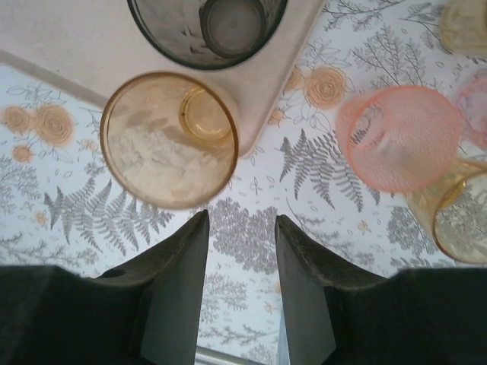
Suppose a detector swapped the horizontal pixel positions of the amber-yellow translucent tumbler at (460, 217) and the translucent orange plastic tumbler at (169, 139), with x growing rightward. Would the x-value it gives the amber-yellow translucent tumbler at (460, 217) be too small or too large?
too small
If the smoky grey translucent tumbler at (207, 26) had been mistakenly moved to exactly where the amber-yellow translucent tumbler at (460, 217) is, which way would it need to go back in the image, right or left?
left
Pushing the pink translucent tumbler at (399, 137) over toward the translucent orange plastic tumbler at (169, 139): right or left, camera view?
left
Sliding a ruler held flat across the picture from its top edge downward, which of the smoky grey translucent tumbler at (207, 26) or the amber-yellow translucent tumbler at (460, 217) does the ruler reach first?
the smoky grey translucent tumbler
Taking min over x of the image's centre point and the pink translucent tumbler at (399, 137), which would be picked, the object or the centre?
the centre
